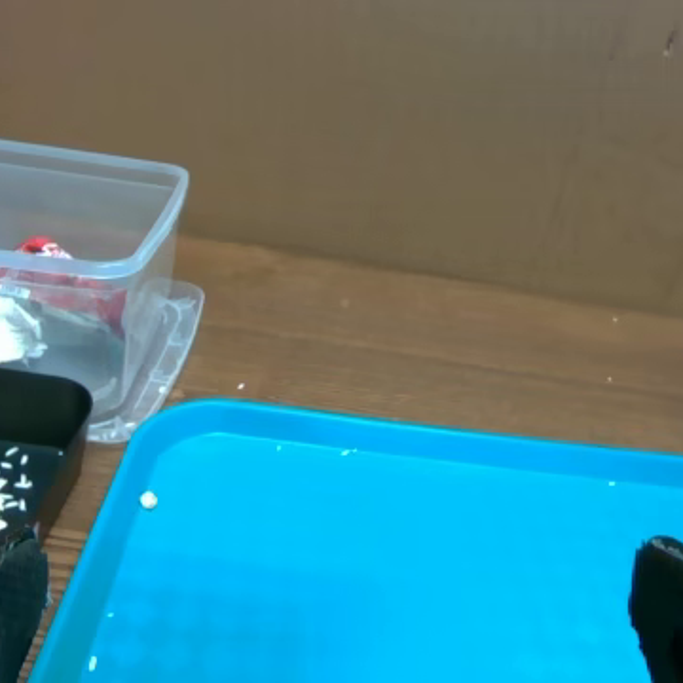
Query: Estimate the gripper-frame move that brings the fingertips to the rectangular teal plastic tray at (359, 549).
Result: 9 mm right / 155 mm down / 159 mm forward.
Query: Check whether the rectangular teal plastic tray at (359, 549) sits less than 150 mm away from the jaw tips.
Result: No.
